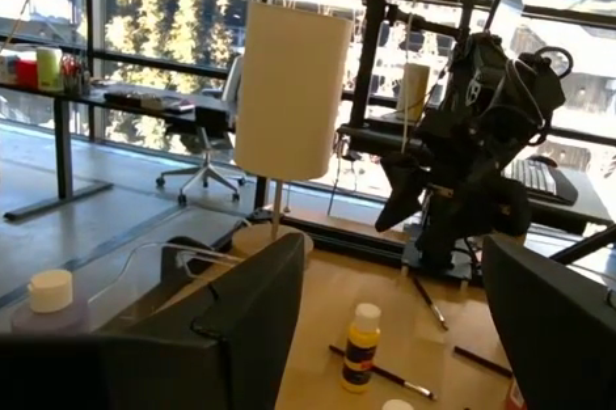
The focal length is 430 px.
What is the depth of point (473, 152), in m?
0.439
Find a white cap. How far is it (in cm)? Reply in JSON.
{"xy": [50, 284], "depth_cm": 31.1}
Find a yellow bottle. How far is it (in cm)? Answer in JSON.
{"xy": [365, 333], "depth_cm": 46.0}
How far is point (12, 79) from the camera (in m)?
2.184
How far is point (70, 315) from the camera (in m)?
0.319
